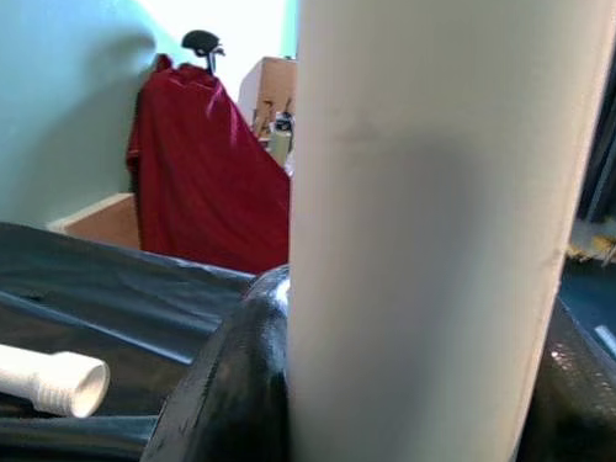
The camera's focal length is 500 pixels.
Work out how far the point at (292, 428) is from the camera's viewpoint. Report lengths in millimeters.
The camera is 63 mm from the point at (292, 428).

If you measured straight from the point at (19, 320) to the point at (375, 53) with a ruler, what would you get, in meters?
Around 0.55 m.

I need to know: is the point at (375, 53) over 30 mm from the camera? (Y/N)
Y.

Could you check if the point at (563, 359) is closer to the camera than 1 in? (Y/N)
N.

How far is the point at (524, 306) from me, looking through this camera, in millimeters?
Its depth is about 54 mm.

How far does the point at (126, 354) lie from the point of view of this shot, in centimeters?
The depth is 49 cm.

